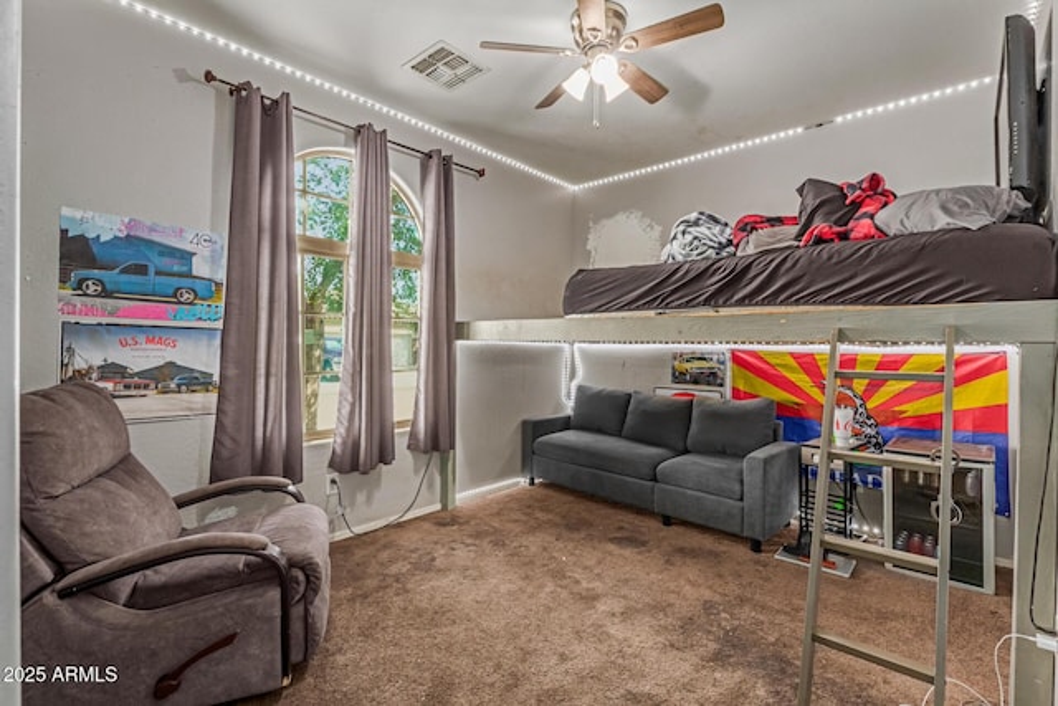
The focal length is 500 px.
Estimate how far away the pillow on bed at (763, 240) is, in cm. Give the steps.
Endpoints: (739, 245), (796, 233)
True span: about 31.0 cm
Span in pixels = sqrt((796 - 739)^2 + (245 - 233)^2) = 58 px
Distance from the camera = focal length * true span / span in pixels = 500 * 31.0 / 58 = 267.2 cm
